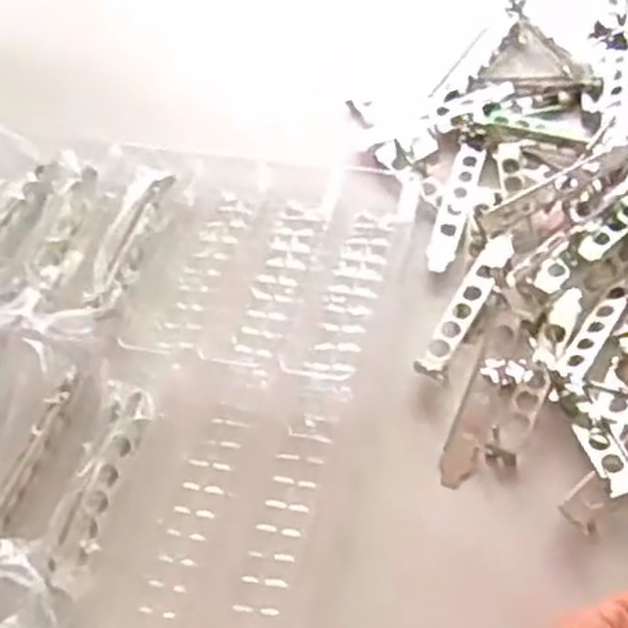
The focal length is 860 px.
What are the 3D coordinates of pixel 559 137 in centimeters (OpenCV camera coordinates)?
(18.2, -13.1, 62.1)

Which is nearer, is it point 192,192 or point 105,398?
point 105,398

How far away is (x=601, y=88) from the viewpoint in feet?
2.016

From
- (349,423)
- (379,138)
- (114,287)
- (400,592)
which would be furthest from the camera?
(379,138)

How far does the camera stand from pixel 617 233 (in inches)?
21.04

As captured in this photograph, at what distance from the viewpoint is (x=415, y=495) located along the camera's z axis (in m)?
0.479

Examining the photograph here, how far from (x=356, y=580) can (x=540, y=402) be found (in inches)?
5.67

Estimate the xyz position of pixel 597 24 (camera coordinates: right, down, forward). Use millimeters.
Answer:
(218, -224, 641)

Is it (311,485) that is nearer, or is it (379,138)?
(311,485)

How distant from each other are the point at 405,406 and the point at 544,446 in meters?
0.084

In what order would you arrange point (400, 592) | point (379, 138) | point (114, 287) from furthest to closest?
1. point (379, 138)
2. point (114, 287)
3. point (400, 592)

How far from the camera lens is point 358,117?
656mm

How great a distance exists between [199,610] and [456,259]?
0.866 ft

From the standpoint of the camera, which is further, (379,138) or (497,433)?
(379,138)

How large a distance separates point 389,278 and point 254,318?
9.1 cm

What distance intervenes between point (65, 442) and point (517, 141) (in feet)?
1.177

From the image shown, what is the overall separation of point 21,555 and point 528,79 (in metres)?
0.470

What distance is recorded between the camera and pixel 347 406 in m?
0.513

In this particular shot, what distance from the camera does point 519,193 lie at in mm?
575

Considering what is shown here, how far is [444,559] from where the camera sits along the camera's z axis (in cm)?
45.8

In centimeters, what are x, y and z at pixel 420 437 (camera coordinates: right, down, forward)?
(6.3, 7.2, 49.8)

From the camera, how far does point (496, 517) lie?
46.9 cm

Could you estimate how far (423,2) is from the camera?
74.6cm
